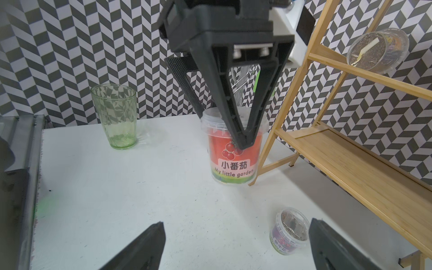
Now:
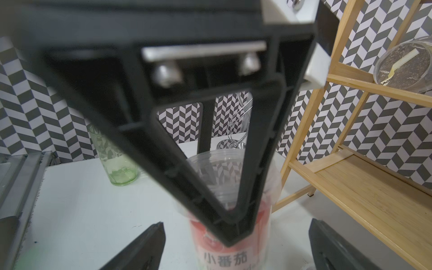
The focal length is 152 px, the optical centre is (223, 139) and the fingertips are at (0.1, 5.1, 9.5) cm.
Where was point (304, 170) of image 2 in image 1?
[286, 136]
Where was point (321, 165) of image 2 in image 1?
[300, 134]
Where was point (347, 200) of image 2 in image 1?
[316, 156]
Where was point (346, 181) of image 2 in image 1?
[318, 146]
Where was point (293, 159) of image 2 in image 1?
[279, 127]
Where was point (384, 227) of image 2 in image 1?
[340, 174]
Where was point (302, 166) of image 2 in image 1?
[286, 133]
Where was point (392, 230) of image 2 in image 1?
[344, 176]
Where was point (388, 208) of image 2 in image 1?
[346, 165]
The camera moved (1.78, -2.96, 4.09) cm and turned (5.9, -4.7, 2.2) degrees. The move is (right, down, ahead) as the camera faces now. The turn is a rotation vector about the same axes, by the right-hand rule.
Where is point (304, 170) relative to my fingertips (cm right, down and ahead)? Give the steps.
Match in image 1: (286, 136)
Lens distortion: small, but non-square pixels can throw off triangulation
Depth ~ 24.1 cm
Right of the camera ~ 12.8 cm
Down from the camera ~ 4.5 cm
Offset = (right, down, depth) - fingertips = (12.8, 4.5, 24.1) - (0.1, 5.1, 9.5) = (12.7, -0.6, 14.6) cm
Between the fingers? no
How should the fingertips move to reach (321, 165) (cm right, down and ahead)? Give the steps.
Match in image 1: (300, 134)
Lens distortion: small, but non-square pixels can throw off triangulation
Depth ~ 28.2 cm
Right of the camera ~ 18.2 cm
Down from the camera ~ 4.6 cm
Offset = (right, down, depth) - fingertips = (18.2, 4.6, 28.2) - (0.1, 5.1, 9.5) = (18.1, -0.5, 18.7) cm
Between the fingers? no
